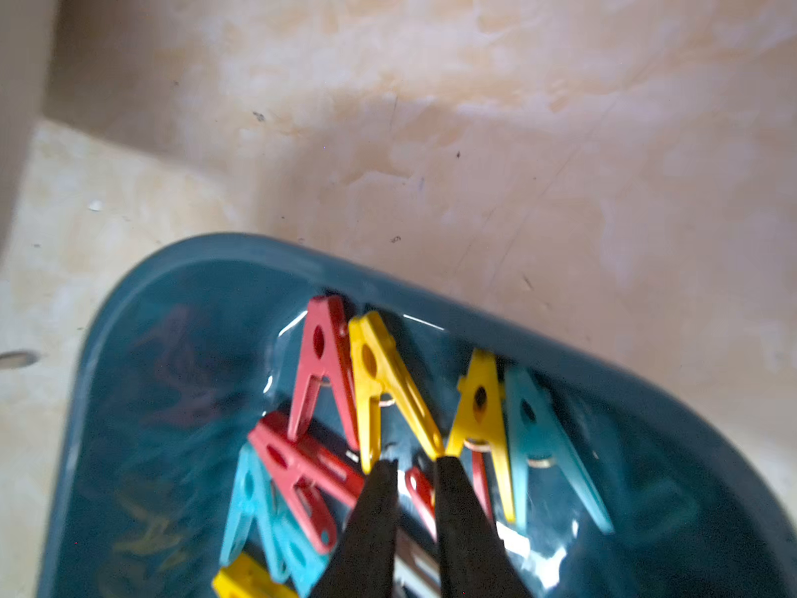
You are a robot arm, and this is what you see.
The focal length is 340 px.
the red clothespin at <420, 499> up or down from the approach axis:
down
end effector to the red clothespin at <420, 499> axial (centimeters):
2.2
